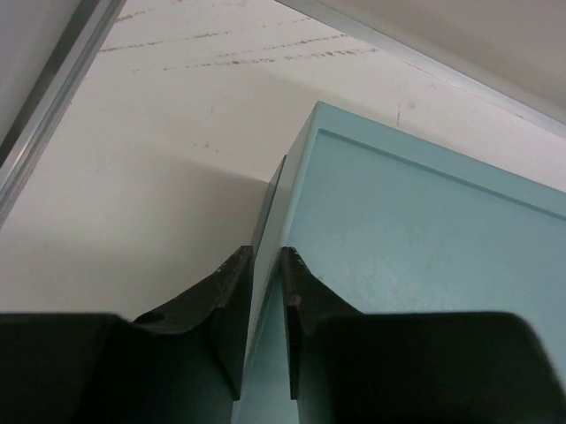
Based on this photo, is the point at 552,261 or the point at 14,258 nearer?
the point at 552,261

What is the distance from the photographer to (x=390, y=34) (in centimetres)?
37.6

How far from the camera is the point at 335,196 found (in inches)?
6.69

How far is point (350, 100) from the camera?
35.6cm

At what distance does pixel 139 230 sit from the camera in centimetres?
30.0

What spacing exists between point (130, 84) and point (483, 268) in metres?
0.322

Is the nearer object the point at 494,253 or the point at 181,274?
the point at 494,253

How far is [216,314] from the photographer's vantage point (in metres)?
0.077

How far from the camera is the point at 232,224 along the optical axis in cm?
31.5

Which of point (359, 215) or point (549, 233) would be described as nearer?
point (359, 215)

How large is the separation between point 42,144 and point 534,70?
19.66 inches

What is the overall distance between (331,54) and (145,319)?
1.159ft

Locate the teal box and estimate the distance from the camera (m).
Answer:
(424,256), 0.177 m

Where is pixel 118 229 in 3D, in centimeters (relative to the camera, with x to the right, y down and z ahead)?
(-14.4, 1.1, 29.7)

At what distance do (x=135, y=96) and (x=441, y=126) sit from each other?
312mm

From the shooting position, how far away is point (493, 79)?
0.389 meters

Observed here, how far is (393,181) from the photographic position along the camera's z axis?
0.179 meters

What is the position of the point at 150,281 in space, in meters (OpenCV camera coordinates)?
(-0.115, 0.055, 0.295)
